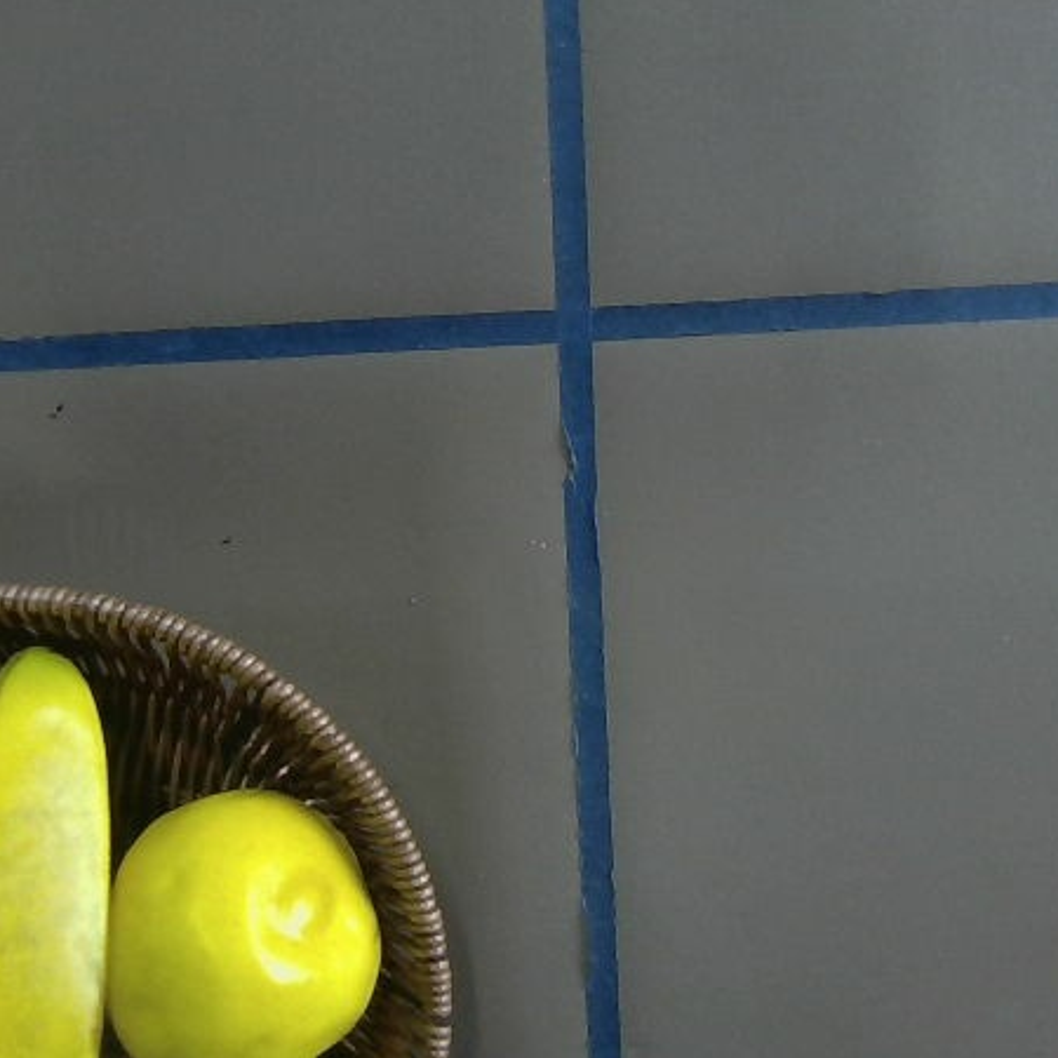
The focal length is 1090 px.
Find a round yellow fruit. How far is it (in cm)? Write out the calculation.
Location: (243, 929)
Opposite edges: (109, 935), (379, 935)
Span in the image = 379 − 109 = 270 px
Real span ≈ 6.8 cm
Depth = focal length × real span ÷ span in the image = 1090 × 6.8 ÷ 270 = 27.5 cm
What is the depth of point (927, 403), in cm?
32.2
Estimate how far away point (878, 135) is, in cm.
31.5
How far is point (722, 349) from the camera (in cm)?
32.3
